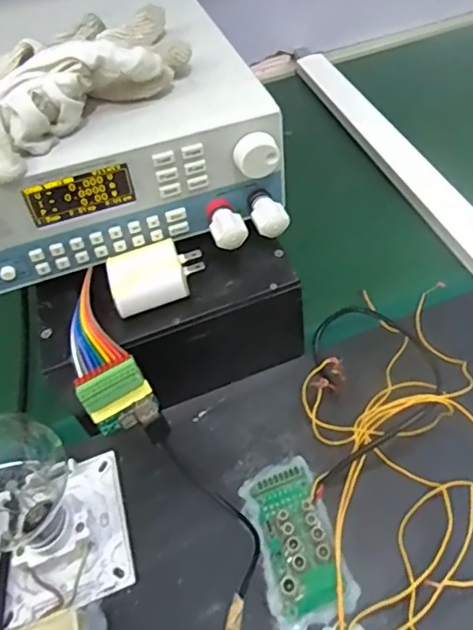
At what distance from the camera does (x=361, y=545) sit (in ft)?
1.293

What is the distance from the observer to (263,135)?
34.6 centimetres

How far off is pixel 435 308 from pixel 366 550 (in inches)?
7.61

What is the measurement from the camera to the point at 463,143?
74.8 centimetres

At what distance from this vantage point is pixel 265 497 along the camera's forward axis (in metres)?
0.408

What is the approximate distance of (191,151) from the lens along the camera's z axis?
33.8 cm

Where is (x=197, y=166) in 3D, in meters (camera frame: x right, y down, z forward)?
(-0.026, -0.099, 0.348)

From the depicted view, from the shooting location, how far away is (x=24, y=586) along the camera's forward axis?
40.2 cm

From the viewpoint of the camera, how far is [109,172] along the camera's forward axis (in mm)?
336

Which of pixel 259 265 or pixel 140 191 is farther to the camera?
pixel 259 265

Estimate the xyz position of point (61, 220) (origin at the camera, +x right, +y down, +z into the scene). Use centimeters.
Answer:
(-11.3, -6.4, 35.3)

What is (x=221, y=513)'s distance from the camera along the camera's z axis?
41.1 cm

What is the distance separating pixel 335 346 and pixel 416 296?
89 mm

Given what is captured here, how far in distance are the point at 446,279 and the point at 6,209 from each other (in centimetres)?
36.4

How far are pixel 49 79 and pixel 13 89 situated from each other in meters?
0.025

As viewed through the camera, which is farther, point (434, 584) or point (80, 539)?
point (80, 539)

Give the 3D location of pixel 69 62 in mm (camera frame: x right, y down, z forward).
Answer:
(-101, -152, 308)

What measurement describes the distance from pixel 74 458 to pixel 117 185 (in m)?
0.207

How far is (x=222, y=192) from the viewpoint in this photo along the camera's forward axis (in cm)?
37.5

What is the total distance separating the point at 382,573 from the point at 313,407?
0.107 meters

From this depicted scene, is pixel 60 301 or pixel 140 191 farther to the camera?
pixel 60 301
